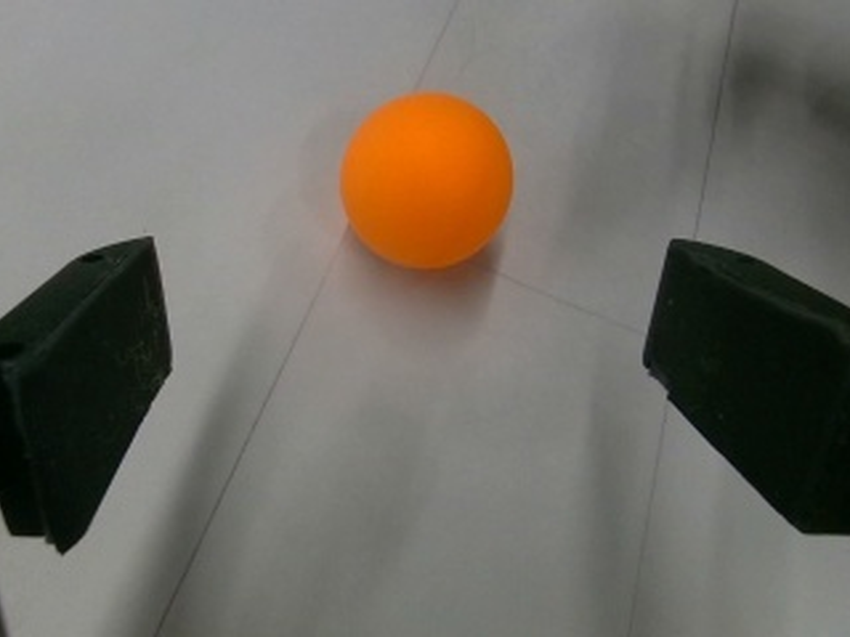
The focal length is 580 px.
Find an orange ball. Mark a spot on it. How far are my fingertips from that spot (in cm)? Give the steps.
Where the fingertips would meet: pixel (397, 293), depth ≈ 10.8 cm
Orange ball: pixel (428, 157), depth ≈ 11.9 cm
Forward = object depth − fingertip depth = 11.9 − 10.8 = 1.1 cm
Right of the fingertips ≈ 0.7 cm
Down from the fingertips ≈ -2.9 cm
Straight-line distance = √(forward² + right² + down²) = √(1.1² + 0.7² + (-2.9)²) = 3.2 cm
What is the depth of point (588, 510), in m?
0.133
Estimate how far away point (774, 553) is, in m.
0.135
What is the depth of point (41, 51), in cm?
16.1
